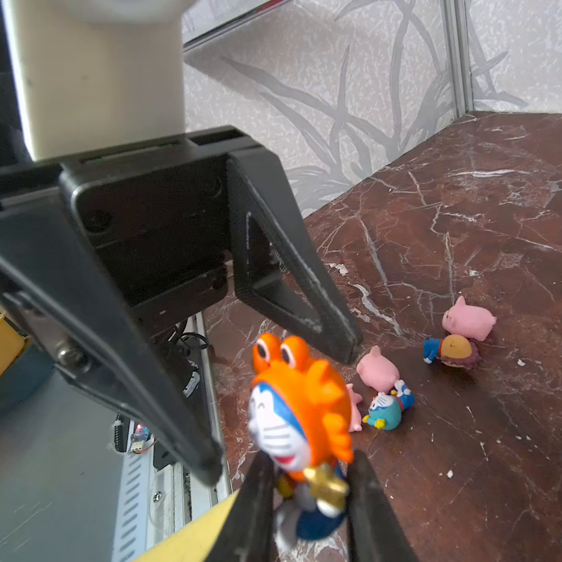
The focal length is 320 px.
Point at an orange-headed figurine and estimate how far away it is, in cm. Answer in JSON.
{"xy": [300, 406], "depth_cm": 7.7}
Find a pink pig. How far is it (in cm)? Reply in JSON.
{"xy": [469, 321], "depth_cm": 31.0}
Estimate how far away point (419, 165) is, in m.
0.631
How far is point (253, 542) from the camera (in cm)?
6.2
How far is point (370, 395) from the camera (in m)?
0.323
